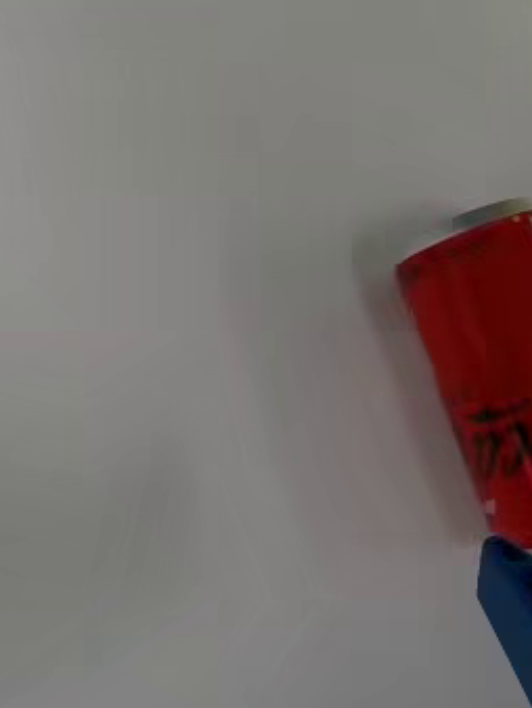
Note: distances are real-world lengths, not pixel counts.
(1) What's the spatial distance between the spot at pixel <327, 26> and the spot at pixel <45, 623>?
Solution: 24.2 cm
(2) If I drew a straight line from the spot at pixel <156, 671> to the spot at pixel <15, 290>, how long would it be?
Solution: 13.4 cm
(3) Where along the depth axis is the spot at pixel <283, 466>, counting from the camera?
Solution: 28.3 cm
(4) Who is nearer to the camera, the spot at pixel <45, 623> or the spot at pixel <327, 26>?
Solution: the spot at pixel <45, 623>
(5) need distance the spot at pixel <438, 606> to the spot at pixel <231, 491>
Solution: 8.0 cm
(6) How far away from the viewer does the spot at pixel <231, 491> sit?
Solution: 27.7 cm
